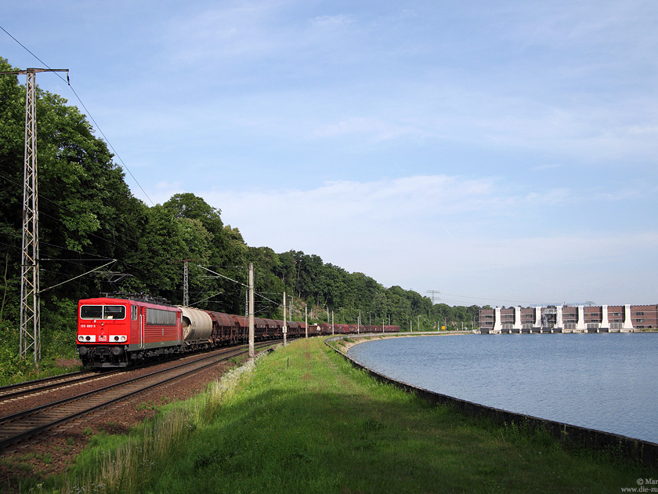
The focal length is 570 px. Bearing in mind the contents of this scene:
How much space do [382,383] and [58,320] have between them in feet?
92.2

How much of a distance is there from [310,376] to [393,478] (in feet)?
65.2

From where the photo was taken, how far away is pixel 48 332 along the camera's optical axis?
37729 mm

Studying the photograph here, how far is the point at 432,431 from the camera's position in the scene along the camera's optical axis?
14235mm

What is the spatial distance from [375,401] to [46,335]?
82.4ft

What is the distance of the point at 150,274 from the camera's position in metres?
63.5

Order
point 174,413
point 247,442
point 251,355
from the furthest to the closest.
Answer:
point 251,355
point 174,413
point 247,442

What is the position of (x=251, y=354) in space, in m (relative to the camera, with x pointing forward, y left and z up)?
(34.59, 4.76, -6.59)

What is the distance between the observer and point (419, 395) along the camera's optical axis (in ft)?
65.8

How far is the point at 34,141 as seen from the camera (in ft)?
86.9

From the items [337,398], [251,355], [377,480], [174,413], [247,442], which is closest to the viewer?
[377,480]

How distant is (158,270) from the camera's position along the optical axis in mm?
64171

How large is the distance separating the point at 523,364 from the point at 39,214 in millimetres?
51434

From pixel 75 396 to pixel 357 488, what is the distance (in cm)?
1462

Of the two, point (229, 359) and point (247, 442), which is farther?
point (229, 359)

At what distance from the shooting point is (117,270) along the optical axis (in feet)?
192

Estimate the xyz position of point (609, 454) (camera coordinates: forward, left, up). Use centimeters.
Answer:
(1068, -531, -393)

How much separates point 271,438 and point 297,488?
3739mm

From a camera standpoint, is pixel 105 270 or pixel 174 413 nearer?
pixel 174 413

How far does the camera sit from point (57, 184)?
42835 millimetres

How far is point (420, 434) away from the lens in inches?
547

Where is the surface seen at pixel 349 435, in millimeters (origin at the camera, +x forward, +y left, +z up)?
(13661, -503, -4555)

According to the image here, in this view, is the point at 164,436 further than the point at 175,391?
No
